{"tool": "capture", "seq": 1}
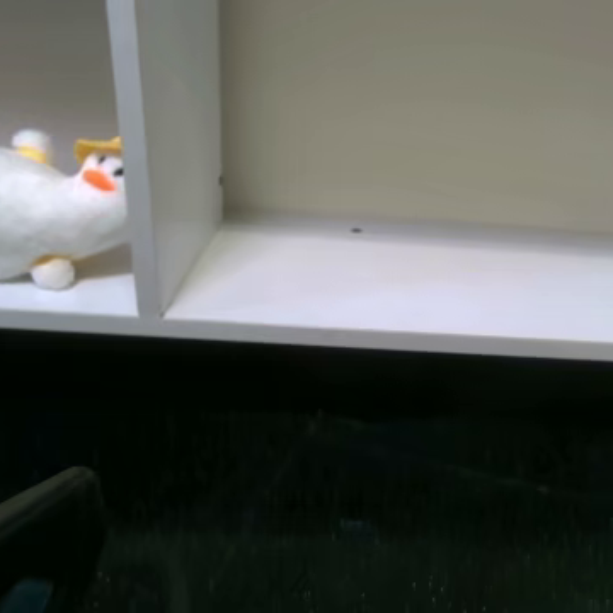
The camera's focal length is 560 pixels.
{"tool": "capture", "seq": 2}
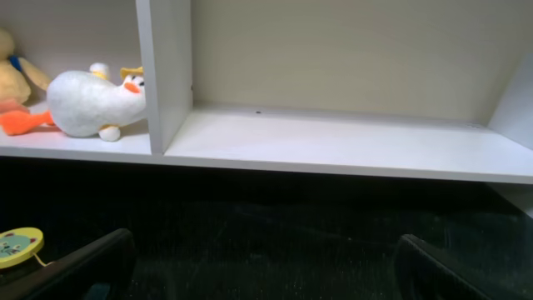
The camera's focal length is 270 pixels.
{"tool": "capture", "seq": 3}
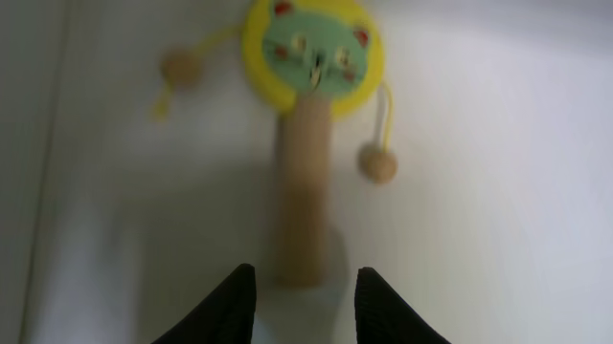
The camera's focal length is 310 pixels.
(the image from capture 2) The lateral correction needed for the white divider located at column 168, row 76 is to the left.
